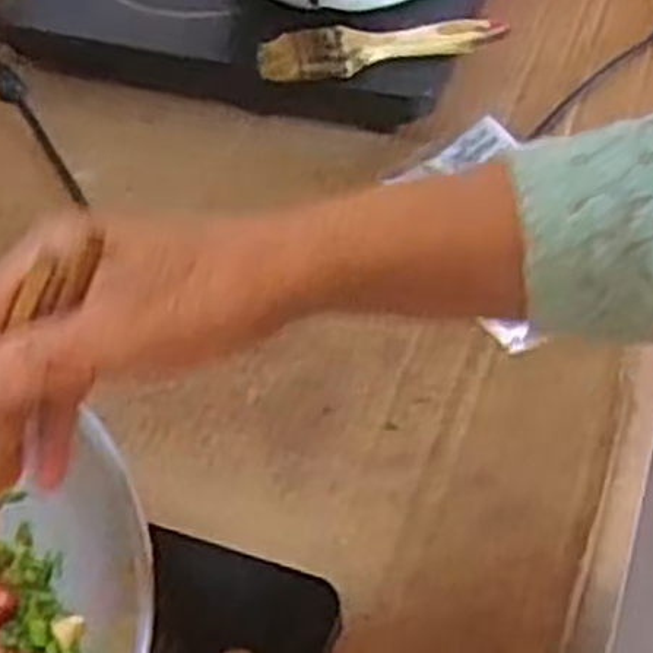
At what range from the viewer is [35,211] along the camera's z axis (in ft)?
2.542

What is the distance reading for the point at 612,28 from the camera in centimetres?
83.2

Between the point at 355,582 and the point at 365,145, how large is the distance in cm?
33.1

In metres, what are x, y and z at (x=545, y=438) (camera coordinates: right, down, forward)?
(0.117, 0.059, 0.611)

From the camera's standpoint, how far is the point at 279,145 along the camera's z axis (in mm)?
797

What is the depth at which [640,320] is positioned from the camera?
42.8 cm

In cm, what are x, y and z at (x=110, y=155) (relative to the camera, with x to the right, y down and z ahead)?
(-15.2, -12.1, 79.8)

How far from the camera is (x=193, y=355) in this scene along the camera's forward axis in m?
0.377

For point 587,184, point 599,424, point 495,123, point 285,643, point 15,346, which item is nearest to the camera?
point 15,346

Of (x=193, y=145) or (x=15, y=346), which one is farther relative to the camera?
(x=193, y=145)

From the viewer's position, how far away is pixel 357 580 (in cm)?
57.4

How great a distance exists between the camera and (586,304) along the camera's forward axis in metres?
0.417

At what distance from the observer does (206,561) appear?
0.538 metres

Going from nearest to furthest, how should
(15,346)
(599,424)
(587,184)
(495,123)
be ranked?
1. (15,346)
2. (587,184)
3. (599,424)
4. (495,123)

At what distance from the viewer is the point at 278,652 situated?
1.675ft

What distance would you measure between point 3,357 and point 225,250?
75mm

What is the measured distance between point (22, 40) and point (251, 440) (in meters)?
0.414

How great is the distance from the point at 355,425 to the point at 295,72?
0.250 m

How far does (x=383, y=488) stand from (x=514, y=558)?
0.266ft

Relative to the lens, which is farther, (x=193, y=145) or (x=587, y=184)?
(x=193, y=145)

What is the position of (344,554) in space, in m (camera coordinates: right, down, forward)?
(0.009, 0.112, 0.586)

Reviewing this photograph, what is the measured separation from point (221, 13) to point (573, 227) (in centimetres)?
49.6
